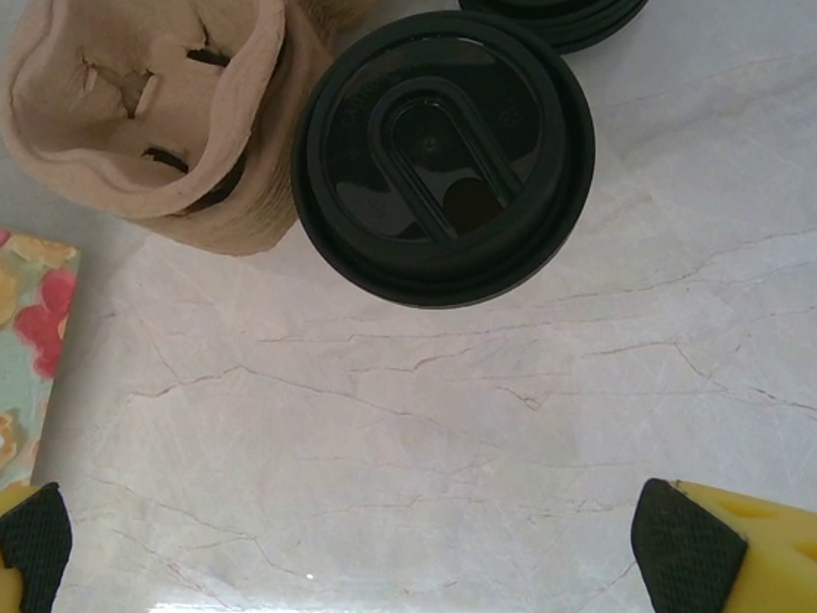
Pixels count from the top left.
Input: Suppose a sound pulse were emitted from the camera. Which would it hit later, the coffee at (443, 150) or the carrier at (141, 90)?
Output: the carrier
Input: Someone behind the camera has a finger on the carrier at (141, 90). Should I tell them to slide it right or left to reach the coffee at (443, 150)?
Output: right
Input: If the image were wrongly displayed as its mirror image, which way would one look from the carrier at (141, 90) to find the coffee at (443, 150), left or right?
Output: left
